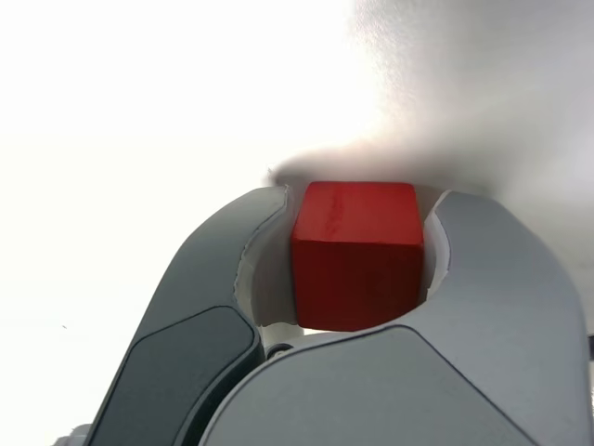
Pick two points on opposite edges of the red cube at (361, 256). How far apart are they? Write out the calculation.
Physical span ≈ 3.8 cm
Endpoints: (291, 256), (422, 256)
Apparent span = 422 − 291 = 131 px
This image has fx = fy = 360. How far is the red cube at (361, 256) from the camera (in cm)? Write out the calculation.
Distance = focal length × physical span ÷ apparent span = 360 × 3.8 ÷ 131 = 10.4 cm
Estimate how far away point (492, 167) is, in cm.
12.4
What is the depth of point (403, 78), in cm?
11.4
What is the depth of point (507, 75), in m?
0.11
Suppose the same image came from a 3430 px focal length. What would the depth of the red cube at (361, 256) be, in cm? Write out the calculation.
Distance = focal length × physical span ÷ apparent span = 3430 × 3.8 ÷ 131 = 99.5 cm
